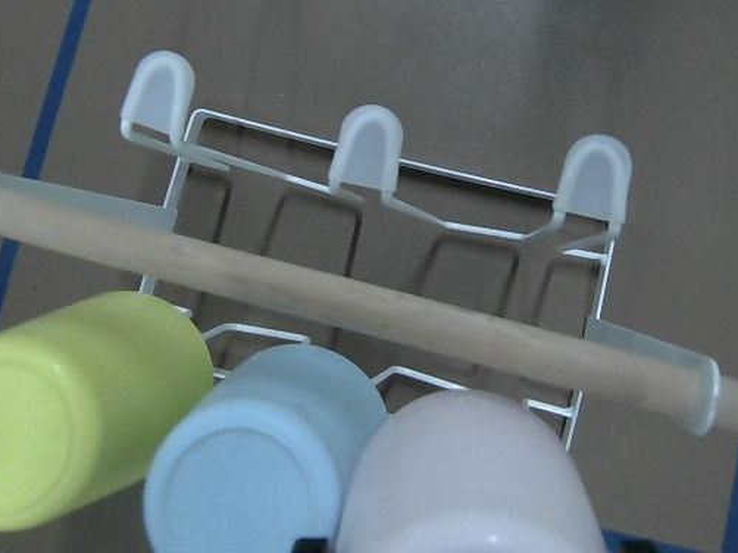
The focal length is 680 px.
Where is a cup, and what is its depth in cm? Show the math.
Pixel: (62, 405)
Endpoints: (29, 321), (104, 494)
Size in the image = √((104 - 29)² + (494 - 321)²) = 189 px
Physical size ≈ 5.9 cm
Distance = focal length · physical size / size in the image = 680 · 5.9 / 189 = 21.2 cm
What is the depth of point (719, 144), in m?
0.35
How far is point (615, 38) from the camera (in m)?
0.36
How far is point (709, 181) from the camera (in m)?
0.35
